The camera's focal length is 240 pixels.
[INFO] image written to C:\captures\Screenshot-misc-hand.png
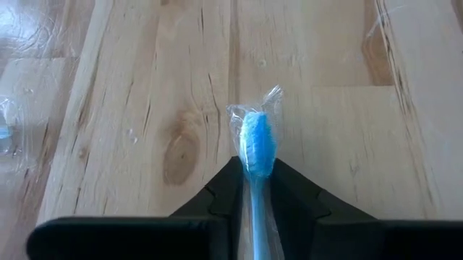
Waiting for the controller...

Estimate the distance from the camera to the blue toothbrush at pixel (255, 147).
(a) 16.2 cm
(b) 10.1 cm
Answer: b
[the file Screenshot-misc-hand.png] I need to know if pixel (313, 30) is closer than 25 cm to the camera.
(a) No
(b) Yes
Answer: b
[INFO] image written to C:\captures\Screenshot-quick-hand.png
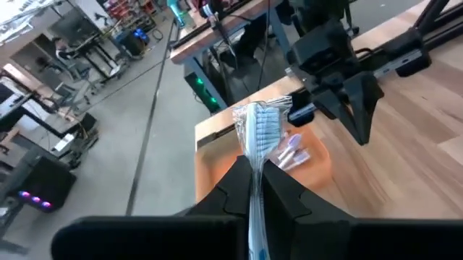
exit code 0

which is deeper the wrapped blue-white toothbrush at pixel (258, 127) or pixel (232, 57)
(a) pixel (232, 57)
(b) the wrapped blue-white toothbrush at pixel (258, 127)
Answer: a
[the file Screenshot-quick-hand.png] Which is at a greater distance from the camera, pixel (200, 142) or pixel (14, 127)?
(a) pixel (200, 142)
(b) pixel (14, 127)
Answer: b
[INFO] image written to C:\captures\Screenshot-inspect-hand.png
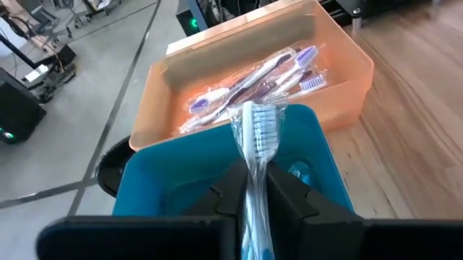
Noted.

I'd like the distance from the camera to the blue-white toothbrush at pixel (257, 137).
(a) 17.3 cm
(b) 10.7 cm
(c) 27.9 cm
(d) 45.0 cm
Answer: b
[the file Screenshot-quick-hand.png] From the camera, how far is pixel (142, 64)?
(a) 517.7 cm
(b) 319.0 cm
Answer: a
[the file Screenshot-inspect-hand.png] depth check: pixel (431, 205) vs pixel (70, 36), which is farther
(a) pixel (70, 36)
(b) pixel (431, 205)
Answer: a
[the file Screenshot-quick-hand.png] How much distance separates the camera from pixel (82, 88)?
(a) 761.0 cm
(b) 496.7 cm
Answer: b
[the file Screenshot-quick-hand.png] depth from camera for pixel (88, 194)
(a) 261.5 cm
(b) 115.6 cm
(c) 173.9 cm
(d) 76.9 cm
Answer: a
